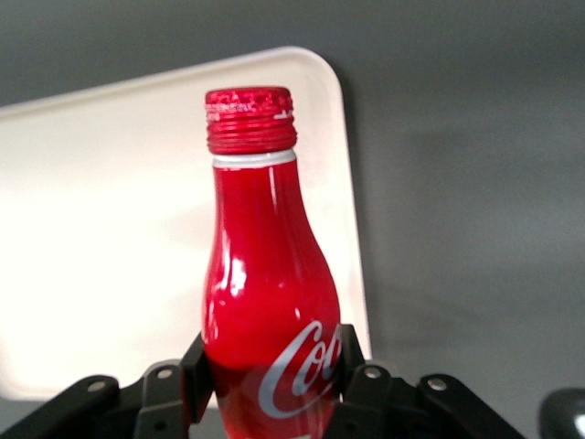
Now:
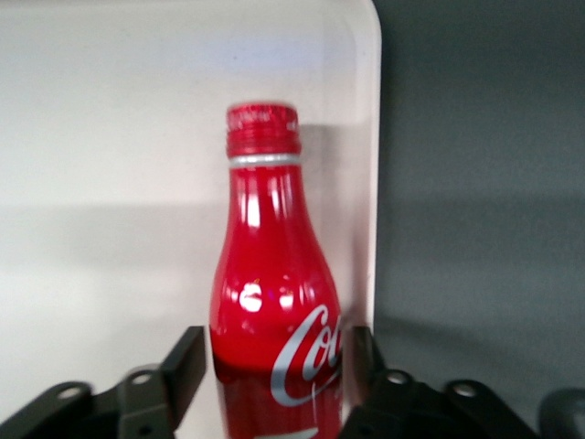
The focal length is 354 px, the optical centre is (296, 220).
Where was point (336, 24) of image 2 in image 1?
[314, 80]
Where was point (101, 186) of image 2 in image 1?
[182, 202]
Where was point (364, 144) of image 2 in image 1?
[341, 155]
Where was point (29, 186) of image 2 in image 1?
[139, 208]
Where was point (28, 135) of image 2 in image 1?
[135, 177]
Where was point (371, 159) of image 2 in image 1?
[347, 164]
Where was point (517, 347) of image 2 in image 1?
[461, 276]
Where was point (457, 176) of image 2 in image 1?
[405, 167]
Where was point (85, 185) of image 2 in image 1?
[172, 203]
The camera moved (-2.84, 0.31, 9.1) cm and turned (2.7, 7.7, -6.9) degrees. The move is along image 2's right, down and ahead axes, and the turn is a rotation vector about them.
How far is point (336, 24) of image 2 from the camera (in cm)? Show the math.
Match in image 1: (314, 80)
Lens distortion: small
Without the rotation = (314, 80) rotated by (-2.7, -7.7, 6.9) degrees = (282, 99)
Parallax in y = 99 − 24 = 75 px
Pixels from centre = 99 − 220 = -121 px
Depth = (focal length × move down − pixels from centre × move ahead) ÷ parallax = (354 × 0.31 − (-121) × 9.1) ÷ 75 = (109.74 − (-1101.1)) ÷ 75 = 1210.84 ÷ 75 = 16.1 cm
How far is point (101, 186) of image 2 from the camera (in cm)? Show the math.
Match in image 1: (182, 202)
Lens distortion: small
Without the rotation = (182, 202) rotated by (-2.7, -7.7, 6.9) degrees = (129, 201)
Parallax in x = 129 − 101 = 28 px
Pixels from centre = 129 − 296 = -167 px
Depth = (focal length × move right − pixels from centre × move ahead) ÷ parallax = (354 × (-2.84) − (-167) × 9.1) ÷ 28 = (-1005.36 − (-1519.7)) ÷ 28 = 514.34 ÷ 28 = 18.4 cm
